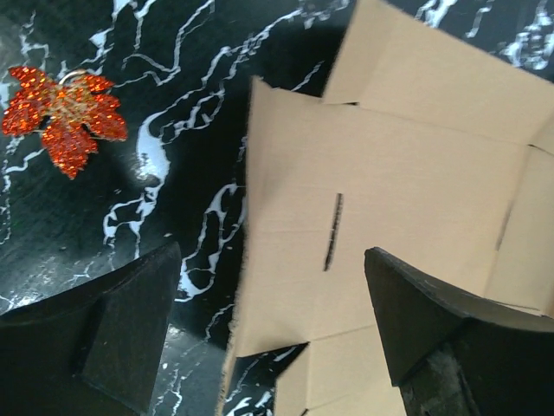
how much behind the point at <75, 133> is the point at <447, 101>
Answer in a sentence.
The additional distance from the camera to the point at <447, 101>, beyond the point at <75, 133>, is 12.2 centimetres.
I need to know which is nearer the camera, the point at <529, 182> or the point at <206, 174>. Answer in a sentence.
Out of the point at <529, 182> and the point at <206, 174>, closest to the camera is the point at <206, 174>.
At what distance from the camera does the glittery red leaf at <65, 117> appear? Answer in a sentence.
The range from the camera to the glittery red leaf at <65, 117> is 14.6 centimetres.
